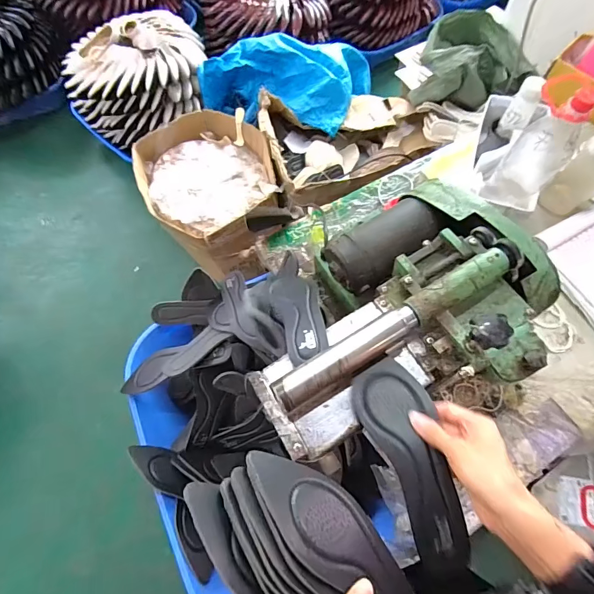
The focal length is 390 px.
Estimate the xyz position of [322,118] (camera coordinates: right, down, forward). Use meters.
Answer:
(0.086, -0.603, 1.314)

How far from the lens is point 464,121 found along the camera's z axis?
3.880 feet

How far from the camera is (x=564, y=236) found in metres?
0.74

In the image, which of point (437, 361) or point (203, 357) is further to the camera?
point (203, 357)

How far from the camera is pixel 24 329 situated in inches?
56.93

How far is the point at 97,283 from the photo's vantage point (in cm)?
152.1

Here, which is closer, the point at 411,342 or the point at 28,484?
the point at 411,342

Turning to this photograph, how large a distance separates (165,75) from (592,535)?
1.80 metres

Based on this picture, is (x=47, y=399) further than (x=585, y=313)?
Yes

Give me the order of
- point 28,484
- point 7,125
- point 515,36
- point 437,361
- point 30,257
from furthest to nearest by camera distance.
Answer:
point 7,125
point 30,257
point 28,484
point 515,36
point 437,361

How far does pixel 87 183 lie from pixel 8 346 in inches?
29.35

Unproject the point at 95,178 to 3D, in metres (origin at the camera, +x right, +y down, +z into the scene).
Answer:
(-0.891, -0.523, 1.719)

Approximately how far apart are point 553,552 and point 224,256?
3.383 feet

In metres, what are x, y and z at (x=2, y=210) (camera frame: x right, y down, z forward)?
(-1.237, -0.363, 1.637)

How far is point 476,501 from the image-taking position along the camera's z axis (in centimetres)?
34.4

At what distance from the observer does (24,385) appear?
1.38m

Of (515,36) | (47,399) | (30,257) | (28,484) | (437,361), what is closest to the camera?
(437,361)

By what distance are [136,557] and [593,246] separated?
147.1cm

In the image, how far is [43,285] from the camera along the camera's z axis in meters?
1.50

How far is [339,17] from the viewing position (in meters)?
1.76

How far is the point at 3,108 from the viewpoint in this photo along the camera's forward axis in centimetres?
163.1

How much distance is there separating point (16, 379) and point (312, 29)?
173.1 cm

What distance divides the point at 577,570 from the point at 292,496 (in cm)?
22.0
